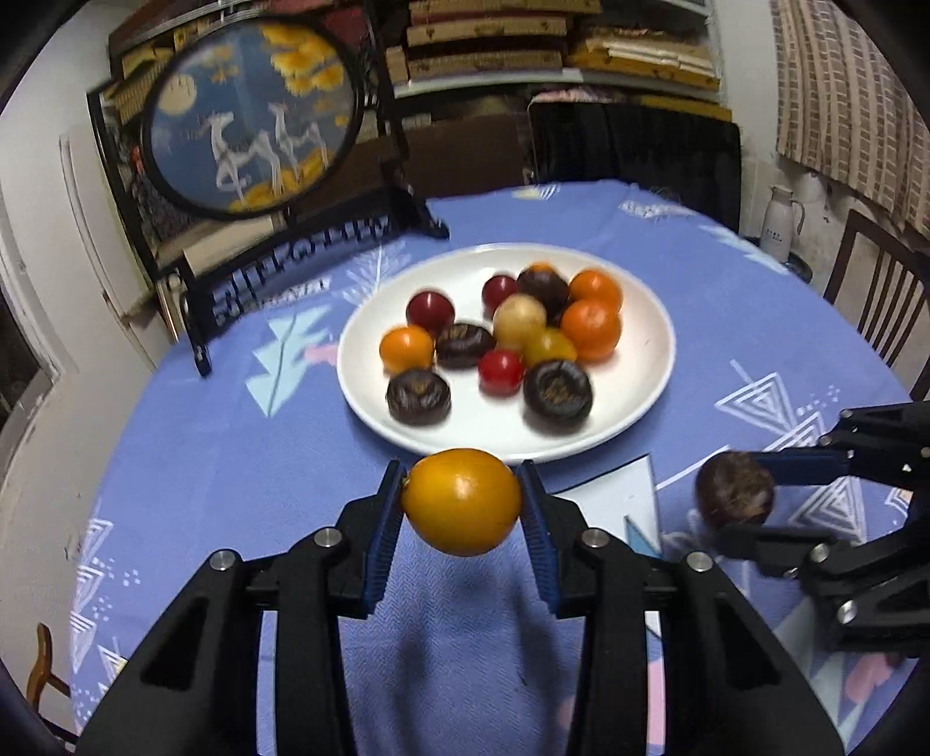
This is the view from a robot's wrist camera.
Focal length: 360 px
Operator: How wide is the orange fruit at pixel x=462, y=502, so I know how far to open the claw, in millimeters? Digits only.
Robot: 37
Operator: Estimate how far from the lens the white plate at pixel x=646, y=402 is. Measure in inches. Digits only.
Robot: 7.1
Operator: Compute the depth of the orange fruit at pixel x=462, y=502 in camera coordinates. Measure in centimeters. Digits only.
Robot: 9.9
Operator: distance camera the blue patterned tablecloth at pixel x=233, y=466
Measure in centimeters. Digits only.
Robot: 23.9
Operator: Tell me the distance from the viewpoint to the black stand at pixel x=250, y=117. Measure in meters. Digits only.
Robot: 0.292
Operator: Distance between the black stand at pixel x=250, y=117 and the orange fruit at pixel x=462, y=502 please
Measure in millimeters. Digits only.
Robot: 484
